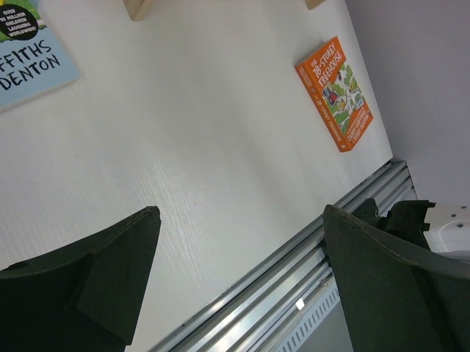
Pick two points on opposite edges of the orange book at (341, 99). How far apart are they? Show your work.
Physical size ≈ 19.8 cm
Edges: (315, 51), (361, 136)
Apparent size = √((361 − 315)² + (136 − 51)²) = 97 px
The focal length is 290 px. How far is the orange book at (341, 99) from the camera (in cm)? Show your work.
Distance = focal length × physical size ÷ apparent size = 290 × 19.8 ÷ 97 = 59.2 cm
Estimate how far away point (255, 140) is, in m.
0.46
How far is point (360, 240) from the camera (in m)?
0.10
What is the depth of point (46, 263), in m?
0.08
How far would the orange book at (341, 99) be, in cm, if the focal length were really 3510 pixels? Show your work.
Distance = focal length × physical size ÷ apparent size = 3510 × 19.8 ÷ 97 = 716.5 cm
